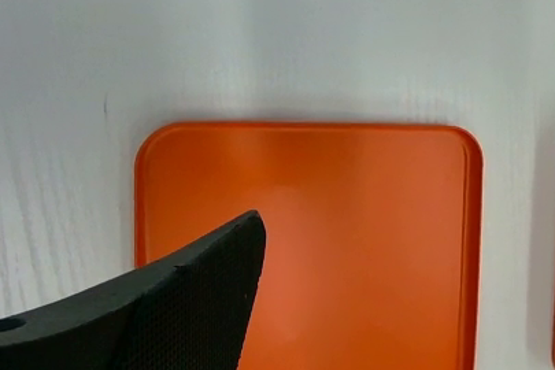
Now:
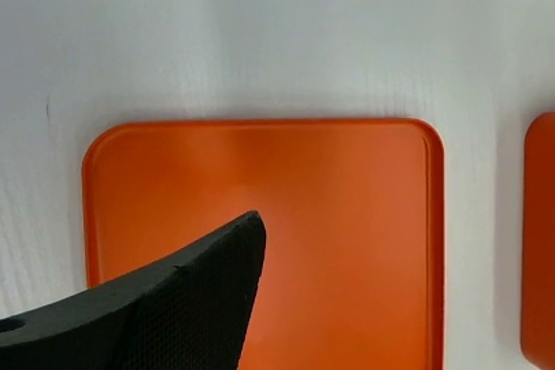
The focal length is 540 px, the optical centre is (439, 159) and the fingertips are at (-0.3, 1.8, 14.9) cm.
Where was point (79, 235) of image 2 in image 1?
[129, 229]
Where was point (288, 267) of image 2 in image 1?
[321, 268]
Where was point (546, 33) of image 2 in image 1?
out of view
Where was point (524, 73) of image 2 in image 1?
out of view
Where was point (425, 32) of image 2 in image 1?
[468, 40]
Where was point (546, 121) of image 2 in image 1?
out of view
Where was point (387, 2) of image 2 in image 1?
[431, 10]
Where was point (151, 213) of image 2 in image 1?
[196, 210]
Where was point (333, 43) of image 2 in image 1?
[375, 49]
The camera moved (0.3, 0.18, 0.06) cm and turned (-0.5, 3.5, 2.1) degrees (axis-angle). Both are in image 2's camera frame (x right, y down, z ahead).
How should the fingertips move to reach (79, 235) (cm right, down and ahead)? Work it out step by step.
Same point in image 1: (129, 229)
Lens distortion: small
With the camera's turn undone = (129, 229) rotated by (0.5, -3.5, -2.1) degrees = (87, 239)
Shift in x = 87 − 79 = 8 px, too small to triangulate
Estimated depth ≈ 24.9 cm
Right of the camera ≈ -16.8 cm
Down from the camera ≈ 3.6 cm
From the fingertips = (right, down, depth) − fingertips = (-16.8, 3.6, 24.9) − (-0.3, 1.8, 14.9) = (-16.5, 1.8, 10.0) cm
Would closing now pinch that exact spot? no
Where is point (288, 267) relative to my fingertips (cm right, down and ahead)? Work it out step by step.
Same point in image 1: (321, 268)
Lens distortion: small
With the camera's turn undone = (321, 268) rotated by (0.5, -3.5, -2.1) degrees = (290, 270)
Shift in y = 270 − 267 = 3 px, too small to triangulate
Estimated depth ≈ 29.7 cm
Right of the camera = (x − centre x) × depth / focal length = (288 − 439) × 29.7 / 540 = -8.3 cm
Down from the camera = (y − centre y) × depth / focal length = (267 − 159) × 29.7 / 540 = 5.9 cm
From the fingertips = (right, down, depth) − fingertips = (-8.3, 5.9, 29.7) − (-0.3, 1.8, 14.9) = (-8.0, 4.1, 14.8) cm
Would closing now pinch that exact spot? no
